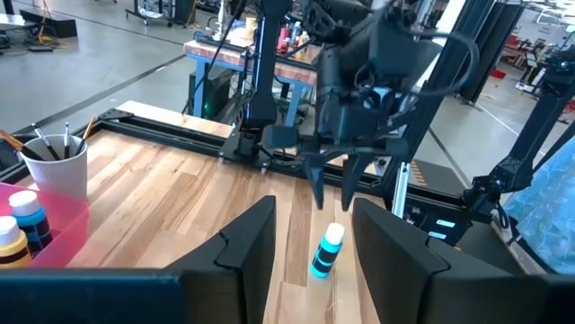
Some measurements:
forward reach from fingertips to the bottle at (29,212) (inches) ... 9.1
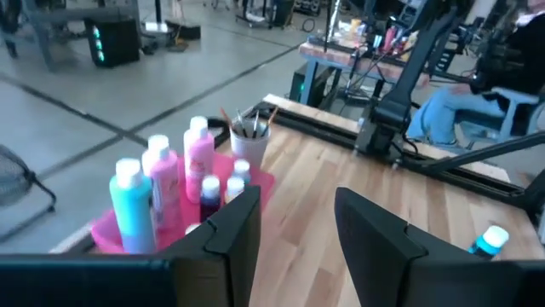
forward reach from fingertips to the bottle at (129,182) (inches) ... 8.1
